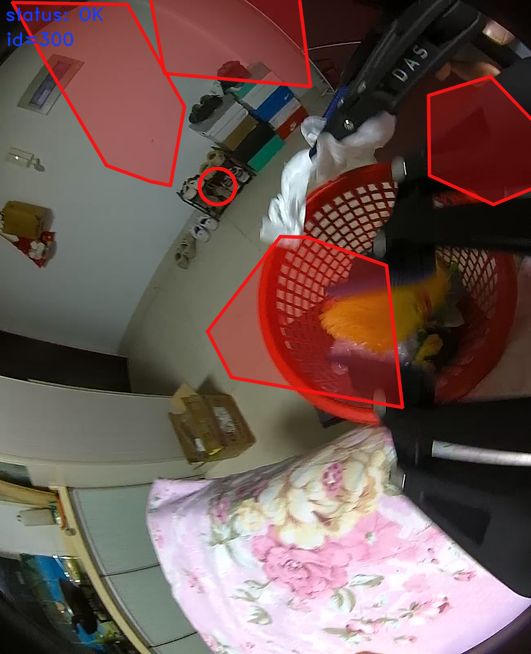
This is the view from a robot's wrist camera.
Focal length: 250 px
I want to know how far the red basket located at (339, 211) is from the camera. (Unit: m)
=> 0.223
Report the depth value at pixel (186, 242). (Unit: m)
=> 1.609
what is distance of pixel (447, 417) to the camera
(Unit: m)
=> 0.052
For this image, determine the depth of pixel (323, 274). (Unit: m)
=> 0.268
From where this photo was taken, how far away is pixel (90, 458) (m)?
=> 0.591
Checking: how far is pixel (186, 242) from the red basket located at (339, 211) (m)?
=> 1.604
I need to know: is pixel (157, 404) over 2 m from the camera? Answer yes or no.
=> No.
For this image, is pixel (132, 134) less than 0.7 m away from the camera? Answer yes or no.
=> No.
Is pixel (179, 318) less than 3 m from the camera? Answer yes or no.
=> Yes.
